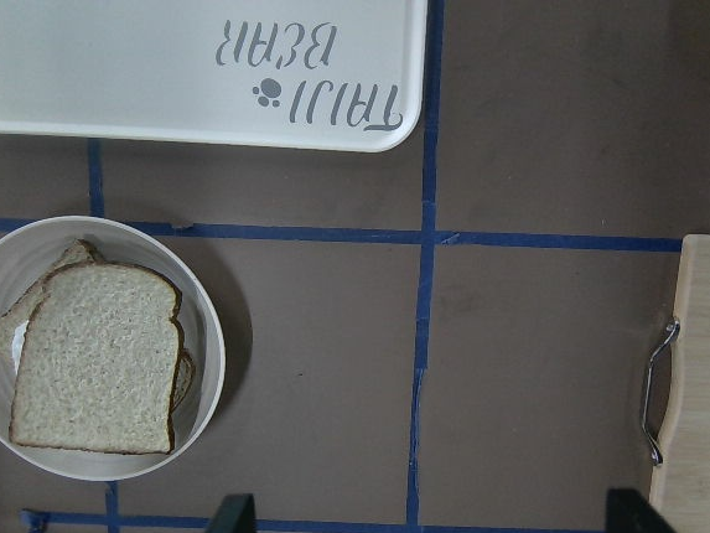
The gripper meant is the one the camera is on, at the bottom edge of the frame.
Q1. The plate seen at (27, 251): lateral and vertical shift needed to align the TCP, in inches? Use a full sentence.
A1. Relative to where the gripper currently aims, the plate seen at (27, 251) lies 10.7 inches to the left and 2.7 inches up.

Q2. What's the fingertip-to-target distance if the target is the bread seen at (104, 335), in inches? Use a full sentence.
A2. The separation between the fingertips and the bread seen at (104, 335) measures 12.6 inches.

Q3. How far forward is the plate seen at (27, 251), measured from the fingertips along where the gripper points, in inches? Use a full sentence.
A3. The remaining forward travel before the fingers are even with the plate seen at (27, 251) is 10.3 inches.

